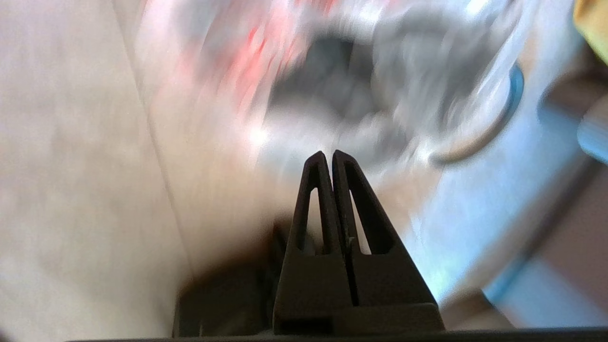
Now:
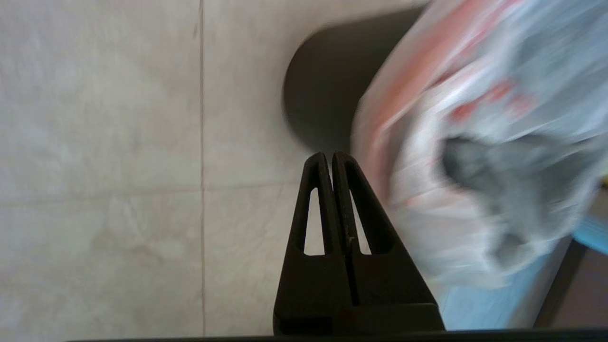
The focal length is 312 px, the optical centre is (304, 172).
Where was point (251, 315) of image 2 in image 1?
[224, 204]
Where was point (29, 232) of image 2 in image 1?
[0, 122]
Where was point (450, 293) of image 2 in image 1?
[439, 198]
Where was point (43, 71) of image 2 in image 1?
out of view
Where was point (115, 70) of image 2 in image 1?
out of view
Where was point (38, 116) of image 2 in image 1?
out of view
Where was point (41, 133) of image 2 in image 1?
out of view
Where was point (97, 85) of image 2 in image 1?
out of view
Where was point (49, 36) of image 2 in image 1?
out of view
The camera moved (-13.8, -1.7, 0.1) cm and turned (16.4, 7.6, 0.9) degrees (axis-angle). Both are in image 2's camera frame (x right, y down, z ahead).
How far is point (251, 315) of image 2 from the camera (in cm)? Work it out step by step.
Match in image 1: (224, 204)
Lens distortion: small
Corrected for the turn = (224, 204) rotated by (-16.4, -7.6, -0.9) degrees = (171, 306)
Disparity in x = 171 - 251 = -80 px
Pixels from centre = 171 - 304 = -133 px
Depth = (focal length * move right - pixels from centre * move ahead) / disparity = (312 * (-13.8) - (-133) * 0.1) / (-80) = (-4305.6 - (-13.3)) / (-80) = -4292.3 / (-80) = 53.7 cm
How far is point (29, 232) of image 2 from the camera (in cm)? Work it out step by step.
Match in image 1: (0, 122)
Lens distortion: small
Corrected for the turn = (0, 122) rotated by (-16.4, -7.6, -0.9) degrees = (-92, 217)
Disparity in x = -92 - 29 = -121 px
Pixels from centre = -92 - 304 = -396 px
Depth = (focal length * move right - pixels from centre * move ahead) / disparity = (312 * (-13.8) - (-396) * 0.1) / (-121) = (-4305.6 - (-39.6)) / (-121) = -4266 / (-121) = 35.3 cm
